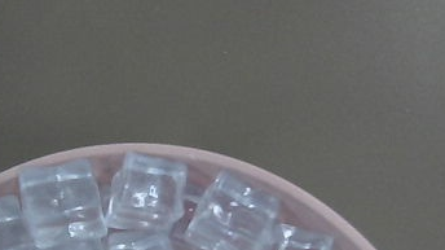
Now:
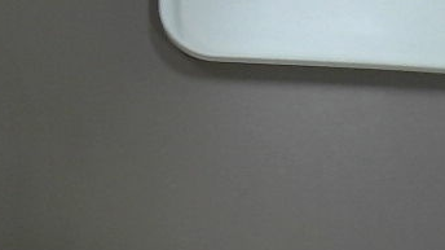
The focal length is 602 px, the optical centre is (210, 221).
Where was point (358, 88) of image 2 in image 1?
out of view
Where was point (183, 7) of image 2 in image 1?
out of view
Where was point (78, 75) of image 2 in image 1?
out of view
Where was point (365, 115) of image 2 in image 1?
out of view
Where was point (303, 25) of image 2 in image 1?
out of view
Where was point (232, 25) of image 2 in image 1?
out of view
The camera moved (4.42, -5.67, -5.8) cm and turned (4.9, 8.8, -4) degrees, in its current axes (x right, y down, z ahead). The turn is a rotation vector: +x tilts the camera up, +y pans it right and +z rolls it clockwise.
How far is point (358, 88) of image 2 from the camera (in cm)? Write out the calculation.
In image 1: out of view, so can't triangulate
Depth ≈ 41.4 cm
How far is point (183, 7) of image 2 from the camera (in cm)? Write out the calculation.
In image 1: out of view, so can't triangulate
Depth ≈ 41.5 cm
